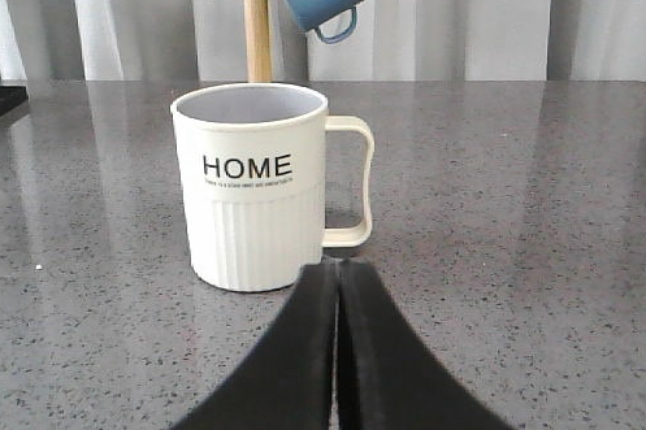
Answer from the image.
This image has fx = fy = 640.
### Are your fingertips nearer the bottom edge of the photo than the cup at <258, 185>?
Yes.

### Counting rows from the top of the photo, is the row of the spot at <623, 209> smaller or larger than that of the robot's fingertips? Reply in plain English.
The row number is smaller for the spot at <623, 209>.

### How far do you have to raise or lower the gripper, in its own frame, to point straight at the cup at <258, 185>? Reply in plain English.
For the arm to point straight at the cup at <258, 185>, its up/down shift in gripper coordinates is 55 millimeters down.

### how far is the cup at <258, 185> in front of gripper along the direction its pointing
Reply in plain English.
The approach-axis offset between the TCP and the cup at <258, 185> is 194 millimeters.

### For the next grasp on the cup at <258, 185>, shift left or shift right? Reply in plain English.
To reach the cup at <258, 185>, the hand has to go left.

